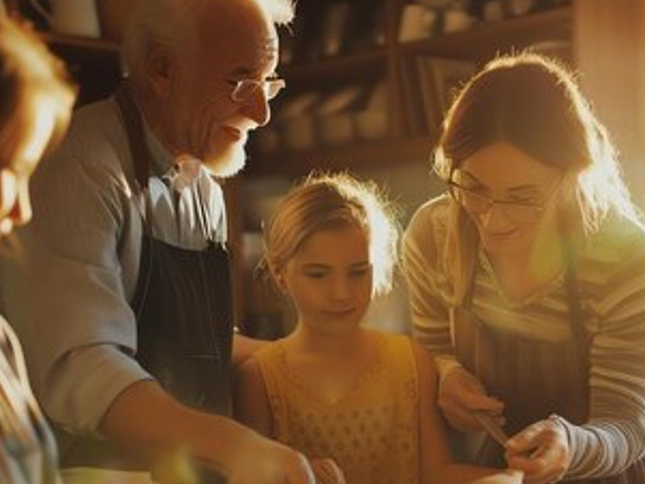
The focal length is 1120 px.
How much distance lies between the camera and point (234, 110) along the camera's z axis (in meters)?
0.72

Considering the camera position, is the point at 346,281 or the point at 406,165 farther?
the point at 406,165

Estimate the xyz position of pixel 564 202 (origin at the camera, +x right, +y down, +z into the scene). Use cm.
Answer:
(19, -3, 88)

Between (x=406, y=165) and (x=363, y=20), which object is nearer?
(x=406, y=165)

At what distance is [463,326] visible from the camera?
913 millimetres

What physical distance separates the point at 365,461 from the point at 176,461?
0.25 m

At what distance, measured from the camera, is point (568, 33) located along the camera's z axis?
194 centimetres

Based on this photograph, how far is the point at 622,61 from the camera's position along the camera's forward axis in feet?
6.15

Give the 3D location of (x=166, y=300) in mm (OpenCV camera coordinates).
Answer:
(-99, 38, 718)

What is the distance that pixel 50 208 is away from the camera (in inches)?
25.4

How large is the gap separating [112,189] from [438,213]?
31cm

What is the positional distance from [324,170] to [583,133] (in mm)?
218

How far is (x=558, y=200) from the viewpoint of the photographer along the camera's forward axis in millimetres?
874

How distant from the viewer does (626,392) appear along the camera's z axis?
2.96 feet

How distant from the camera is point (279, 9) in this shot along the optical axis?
0.75m

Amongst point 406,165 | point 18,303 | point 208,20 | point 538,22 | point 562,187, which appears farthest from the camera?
point 538,22

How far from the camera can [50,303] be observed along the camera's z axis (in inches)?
25.1

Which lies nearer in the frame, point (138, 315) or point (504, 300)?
point (138, 315)

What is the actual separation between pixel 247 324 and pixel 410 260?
153 mm

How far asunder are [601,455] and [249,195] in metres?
0.34

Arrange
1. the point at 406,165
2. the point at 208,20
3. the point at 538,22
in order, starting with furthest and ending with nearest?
the point at 538,22 > the point at 406,165 > the point at 208,20

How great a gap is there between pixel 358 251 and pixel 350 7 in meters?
1.20

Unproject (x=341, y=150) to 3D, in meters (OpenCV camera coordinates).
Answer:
(0.02, -0.11, 1.37)
